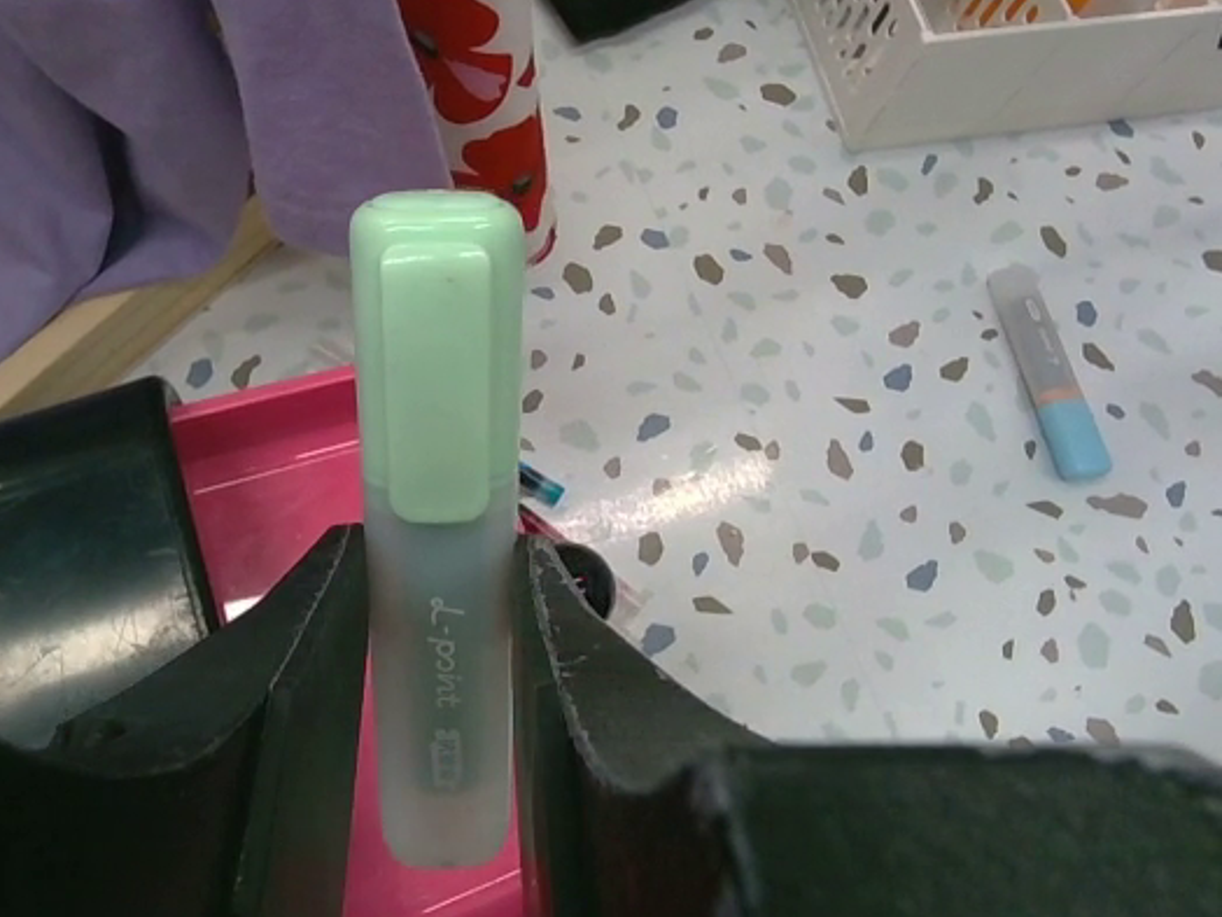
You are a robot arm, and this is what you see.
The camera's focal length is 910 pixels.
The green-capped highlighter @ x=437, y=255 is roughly 2.2 cm across.
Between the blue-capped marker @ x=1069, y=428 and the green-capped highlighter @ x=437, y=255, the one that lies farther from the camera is the blue-capped marker.
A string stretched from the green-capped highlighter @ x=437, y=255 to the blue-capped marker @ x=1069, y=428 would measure 44.4 cm.
